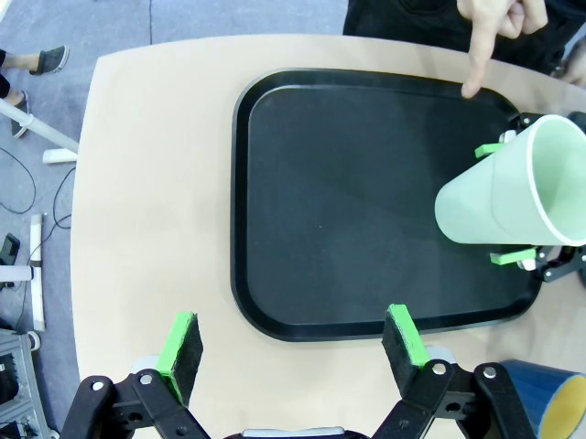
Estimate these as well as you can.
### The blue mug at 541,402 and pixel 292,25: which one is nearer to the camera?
blue mug at 541,402

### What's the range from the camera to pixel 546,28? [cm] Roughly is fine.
30

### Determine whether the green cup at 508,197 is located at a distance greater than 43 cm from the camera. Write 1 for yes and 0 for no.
0

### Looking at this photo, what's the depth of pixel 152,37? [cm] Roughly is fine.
124

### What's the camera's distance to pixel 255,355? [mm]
301

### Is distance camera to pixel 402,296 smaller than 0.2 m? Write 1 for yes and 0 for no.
0

